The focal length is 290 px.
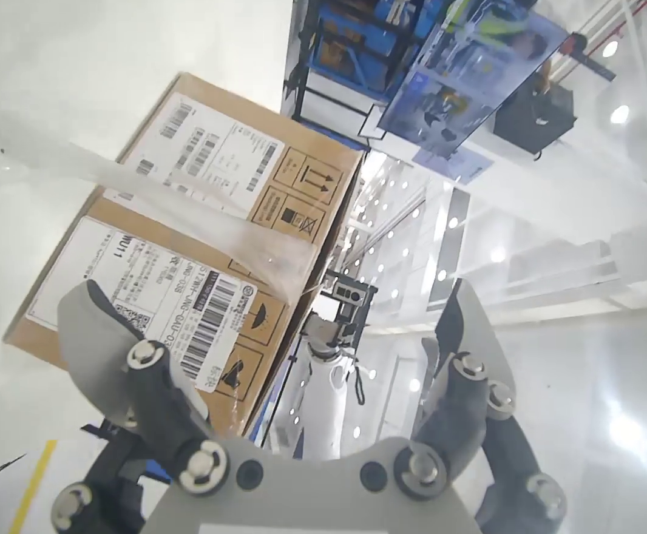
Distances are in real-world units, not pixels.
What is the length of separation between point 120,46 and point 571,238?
570.7 cm

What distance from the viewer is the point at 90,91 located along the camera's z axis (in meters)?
0.15

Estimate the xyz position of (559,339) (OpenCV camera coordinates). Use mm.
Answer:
(4515, 1384, 5481)

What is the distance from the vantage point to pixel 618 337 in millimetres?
5414

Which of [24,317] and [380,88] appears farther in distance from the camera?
[380,88]

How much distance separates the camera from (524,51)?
1.99 m

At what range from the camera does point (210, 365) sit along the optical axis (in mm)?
184

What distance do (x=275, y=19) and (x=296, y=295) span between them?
0.38 meters

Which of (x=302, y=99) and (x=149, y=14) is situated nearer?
(x=149, y=14)

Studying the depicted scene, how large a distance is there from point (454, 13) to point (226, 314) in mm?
2653

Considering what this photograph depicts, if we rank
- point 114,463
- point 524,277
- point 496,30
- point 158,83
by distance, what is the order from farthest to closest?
1. point 524,277
2. point 496,30
3. point 158,83
4. point 114,463

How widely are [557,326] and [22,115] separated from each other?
7.25 m

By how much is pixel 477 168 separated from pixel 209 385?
4.34m

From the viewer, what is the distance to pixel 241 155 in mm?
218

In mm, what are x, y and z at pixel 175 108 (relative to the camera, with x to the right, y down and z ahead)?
(-113, -121, 214)

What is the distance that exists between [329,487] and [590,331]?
7607mm

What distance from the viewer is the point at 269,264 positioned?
197 mm

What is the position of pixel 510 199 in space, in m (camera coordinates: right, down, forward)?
(2.611, -0.935, 4.060)

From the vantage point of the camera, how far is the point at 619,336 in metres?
5.41

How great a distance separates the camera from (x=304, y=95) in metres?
3.56

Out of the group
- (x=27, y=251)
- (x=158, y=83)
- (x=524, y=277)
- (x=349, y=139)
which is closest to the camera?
(x=27, y=251)

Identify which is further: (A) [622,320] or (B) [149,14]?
(A) [622,320]

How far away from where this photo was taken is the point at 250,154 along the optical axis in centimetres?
22.0
